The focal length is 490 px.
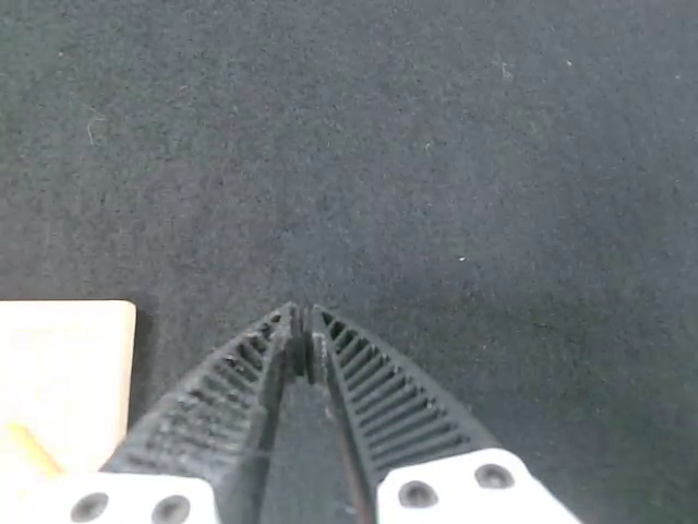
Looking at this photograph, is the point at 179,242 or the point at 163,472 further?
the point at 179,242

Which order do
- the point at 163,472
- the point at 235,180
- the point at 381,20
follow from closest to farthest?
the point at 163,472 → the point at 235,180 → the point at 381,20

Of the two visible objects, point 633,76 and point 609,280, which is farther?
point 633,76

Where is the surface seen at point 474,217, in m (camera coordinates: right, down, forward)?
(0.049, -0.014, 0.185)

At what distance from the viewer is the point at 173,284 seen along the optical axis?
0.174 metres

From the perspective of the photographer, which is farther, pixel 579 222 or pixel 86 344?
pixel 579 222

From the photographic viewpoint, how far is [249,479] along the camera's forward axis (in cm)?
8.6

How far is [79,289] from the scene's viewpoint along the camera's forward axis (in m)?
0.172

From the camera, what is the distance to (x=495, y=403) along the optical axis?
0.167 m

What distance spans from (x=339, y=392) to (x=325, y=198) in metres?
0.096

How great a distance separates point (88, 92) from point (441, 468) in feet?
0.620

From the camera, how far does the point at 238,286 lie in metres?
0.174

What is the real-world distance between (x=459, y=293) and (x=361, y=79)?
94mm

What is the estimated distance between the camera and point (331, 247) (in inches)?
7.07

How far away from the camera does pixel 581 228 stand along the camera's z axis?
18.5 cm

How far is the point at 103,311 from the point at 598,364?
169 millimetres

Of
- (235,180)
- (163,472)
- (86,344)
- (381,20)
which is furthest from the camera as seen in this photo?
(381,20)

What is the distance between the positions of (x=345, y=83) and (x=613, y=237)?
0.118 m

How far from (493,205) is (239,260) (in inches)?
3.80

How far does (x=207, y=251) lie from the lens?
0.583 feet

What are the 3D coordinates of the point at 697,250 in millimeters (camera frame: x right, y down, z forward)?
(132, -1, 184)

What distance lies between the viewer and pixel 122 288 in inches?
6.81

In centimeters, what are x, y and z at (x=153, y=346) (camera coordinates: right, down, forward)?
(-6.4, 3.1, 16.8)
